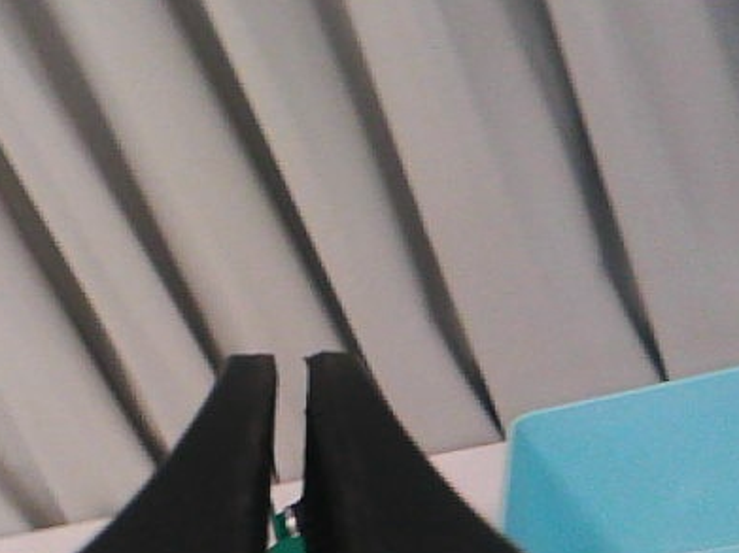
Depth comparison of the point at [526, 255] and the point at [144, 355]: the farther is the point at [144, 355].
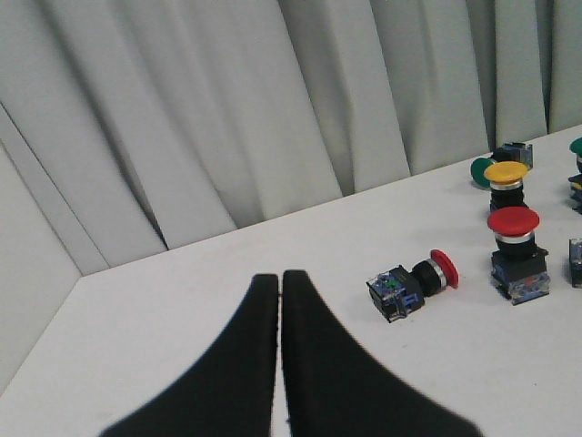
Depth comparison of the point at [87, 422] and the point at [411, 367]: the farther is the point at [87, 422].
